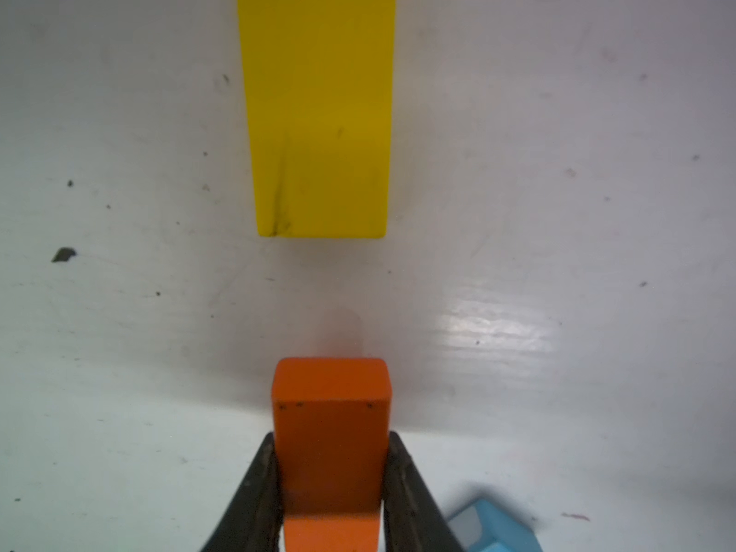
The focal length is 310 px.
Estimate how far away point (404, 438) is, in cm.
10.6
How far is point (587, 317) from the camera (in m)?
0.084
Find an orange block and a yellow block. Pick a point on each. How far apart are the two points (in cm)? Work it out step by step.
Orange block: pixel (331, 395), depth ≈ 7.6 cm
Yellow block: pixel (316, 47), depth ≈ 6.0 cm
Gap in the image plane ≈ 6.9 cm
Depth gap = 7.6 − 6.0 = 1.6 cm
Straight-line distance = √(gap in the image plane² + depth gap²) = √(6.9² + 1.6²) = 7.1 cm
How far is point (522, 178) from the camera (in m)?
0.075
